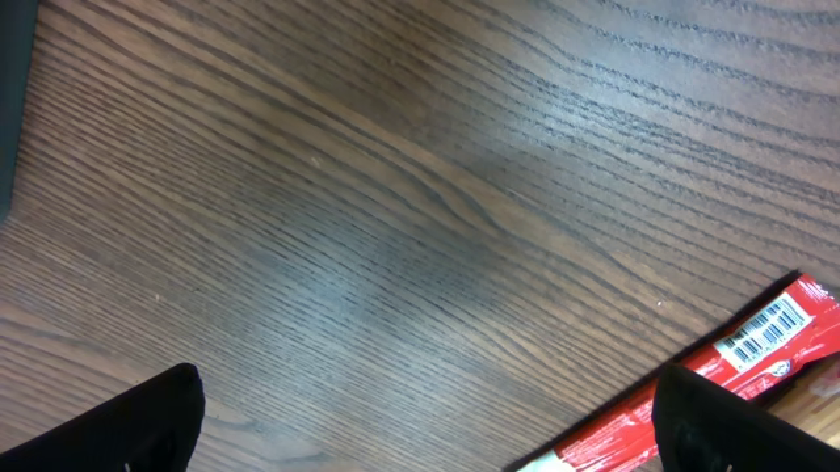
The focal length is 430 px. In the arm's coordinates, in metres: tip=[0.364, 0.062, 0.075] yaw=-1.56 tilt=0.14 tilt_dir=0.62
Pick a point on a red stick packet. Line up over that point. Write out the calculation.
Red stick packet: at (785, 336)
Going straight down, the gripper lands at: (435, 252)
Gap right in the image ~ 0.139 m
Gap up in the image ~ -0.026 m
Image right, in the arm's axes = (cos(yaw), sin(yaw)) = (cos(-1.56), sin(-1.56)) = (0.011, -1.000)
Image up, in the arm's axes = (-sin(yaw), cos(yaw)) = (1.000, 0.011)
Move = gap right * image right + gap up * image up = 0.139 * (0.011, -1.000) + (-0.026) * (1.000, 0.011) = (-0.024, -0.139) m
New position = tip + move = (0.364, 0.062) + (-0.024, -0.139) = (0.340, -0.077) m
Distance to move = sqrt((-0.024)**2 + (-0.139)**2) = 0.141 m
Lined up already (within 0.02 m)? 0.141 >= 0.02, so no
